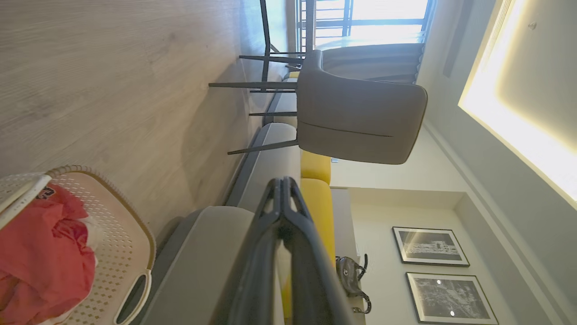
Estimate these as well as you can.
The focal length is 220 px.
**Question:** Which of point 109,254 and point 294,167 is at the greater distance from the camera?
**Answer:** Point 294,167 is more distant.

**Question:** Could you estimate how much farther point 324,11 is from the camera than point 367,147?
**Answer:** Point 324,11 sits 249.3 cm further back.

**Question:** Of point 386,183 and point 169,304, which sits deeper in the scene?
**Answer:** It would be point 386,183.

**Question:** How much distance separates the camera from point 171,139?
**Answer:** Looks like 76.7 cm.

